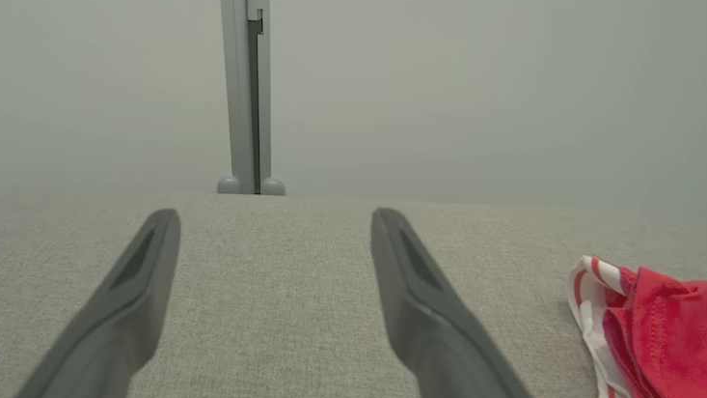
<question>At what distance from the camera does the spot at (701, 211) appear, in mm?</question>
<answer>Around 817 millimetres.</answer>
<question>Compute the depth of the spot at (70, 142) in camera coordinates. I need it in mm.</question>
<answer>Maybe 729 millimetres.</answer>
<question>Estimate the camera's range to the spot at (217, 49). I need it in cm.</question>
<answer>It's 68 centimetres away.</answer>
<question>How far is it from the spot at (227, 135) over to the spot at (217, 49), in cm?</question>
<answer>About 14 centimetres, straight-line.</answer>
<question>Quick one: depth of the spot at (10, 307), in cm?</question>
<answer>The spot at (10, 307) sits about 26 centimetres away.</answer>
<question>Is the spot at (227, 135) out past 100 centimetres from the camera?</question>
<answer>no</answer>
